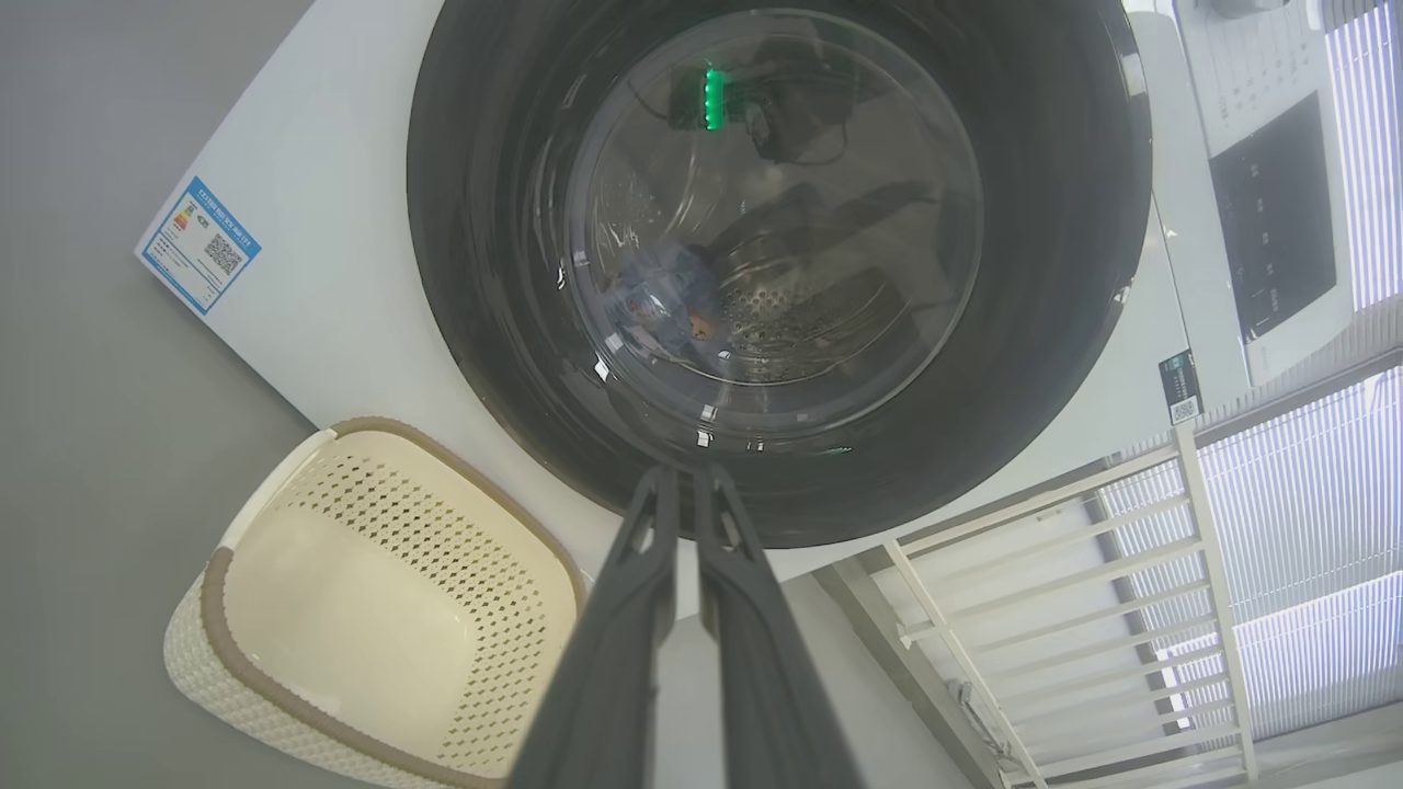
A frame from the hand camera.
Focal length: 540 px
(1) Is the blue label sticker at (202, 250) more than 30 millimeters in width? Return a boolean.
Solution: True
